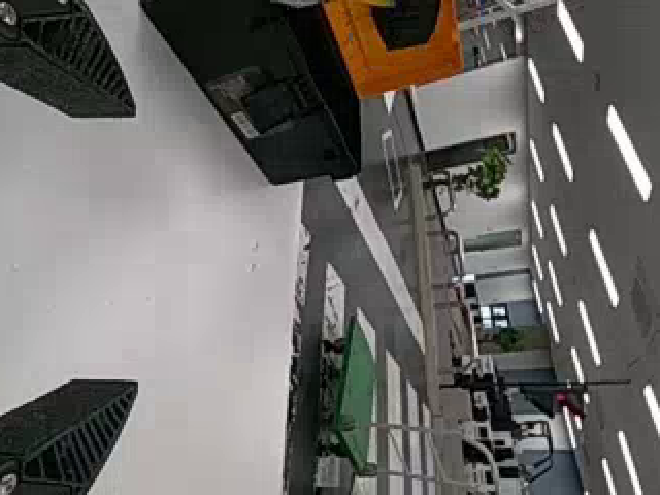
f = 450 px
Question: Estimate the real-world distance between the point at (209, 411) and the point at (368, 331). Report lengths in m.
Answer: approximately 3.597 m

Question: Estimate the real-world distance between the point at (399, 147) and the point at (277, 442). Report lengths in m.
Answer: approximately 7.593 m

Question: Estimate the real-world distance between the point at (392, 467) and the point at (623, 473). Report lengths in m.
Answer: approximately 5.469 m

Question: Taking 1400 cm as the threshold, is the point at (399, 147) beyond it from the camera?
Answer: no

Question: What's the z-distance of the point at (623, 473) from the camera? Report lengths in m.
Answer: approximately 7.410 m

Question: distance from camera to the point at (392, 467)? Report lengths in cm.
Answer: approximately 415.1 cm

